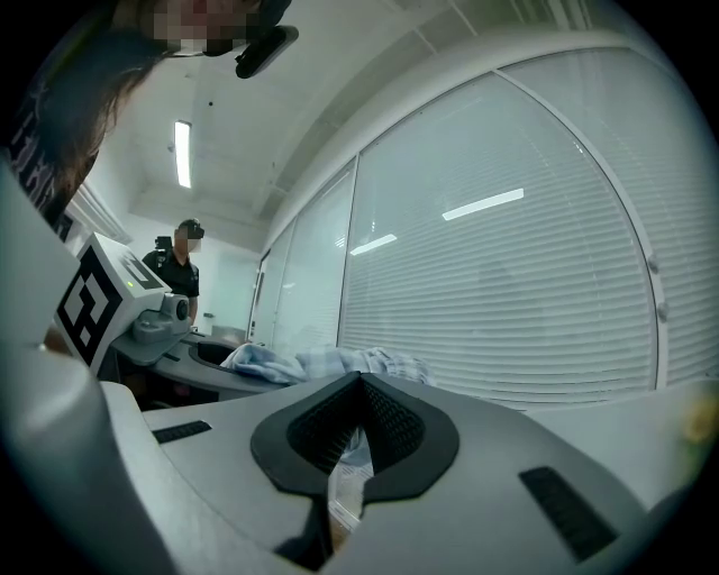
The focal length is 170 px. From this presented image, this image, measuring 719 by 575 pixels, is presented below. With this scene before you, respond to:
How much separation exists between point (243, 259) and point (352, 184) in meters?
2.971

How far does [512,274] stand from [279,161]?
2900 mm

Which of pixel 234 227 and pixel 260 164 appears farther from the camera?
pixel 234 227

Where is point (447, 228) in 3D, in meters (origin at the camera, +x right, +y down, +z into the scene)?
(0.280, -0.191, 0.487)

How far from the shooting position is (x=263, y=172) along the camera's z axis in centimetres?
224.5

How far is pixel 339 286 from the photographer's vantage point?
0.835 metres

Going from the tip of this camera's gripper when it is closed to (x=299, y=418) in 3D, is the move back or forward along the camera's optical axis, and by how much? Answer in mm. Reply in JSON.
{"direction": "back", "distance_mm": 47}

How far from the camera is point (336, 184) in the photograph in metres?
1.213

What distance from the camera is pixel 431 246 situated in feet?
1.701

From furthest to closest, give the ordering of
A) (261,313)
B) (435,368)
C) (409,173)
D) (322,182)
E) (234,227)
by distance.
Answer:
(234,227) > (261,313) > (322,182) > (409,173) > (435,368)

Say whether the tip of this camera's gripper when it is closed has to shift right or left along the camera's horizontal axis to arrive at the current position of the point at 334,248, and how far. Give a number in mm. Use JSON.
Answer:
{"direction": "left", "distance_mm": 140}

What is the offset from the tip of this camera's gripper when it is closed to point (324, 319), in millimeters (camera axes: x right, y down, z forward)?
(-178, 110, 765)

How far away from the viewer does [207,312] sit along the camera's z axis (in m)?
2.447

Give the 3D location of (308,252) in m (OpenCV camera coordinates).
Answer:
(-0.395, -0.281, 1.265)

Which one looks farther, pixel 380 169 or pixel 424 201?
pixel 380 169

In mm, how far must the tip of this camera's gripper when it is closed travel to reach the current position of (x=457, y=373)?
410

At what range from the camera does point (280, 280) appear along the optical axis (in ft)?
5.508

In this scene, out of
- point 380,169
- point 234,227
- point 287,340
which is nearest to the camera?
point 380,169

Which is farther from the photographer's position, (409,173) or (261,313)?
(261,313)

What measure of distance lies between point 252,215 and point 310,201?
2.499 metres

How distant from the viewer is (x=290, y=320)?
1229 millimetres

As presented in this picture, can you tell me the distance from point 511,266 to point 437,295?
215 millimetres

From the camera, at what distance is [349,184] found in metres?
1.039

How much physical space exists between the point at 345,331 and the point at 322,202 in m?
1.108

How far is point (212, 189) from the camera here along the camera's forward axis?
7.849 feet

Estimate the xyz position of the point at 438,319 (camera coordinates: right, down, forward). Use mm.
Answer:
(225, 89, 453)

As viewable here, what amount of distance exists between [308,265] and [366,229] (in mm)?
587
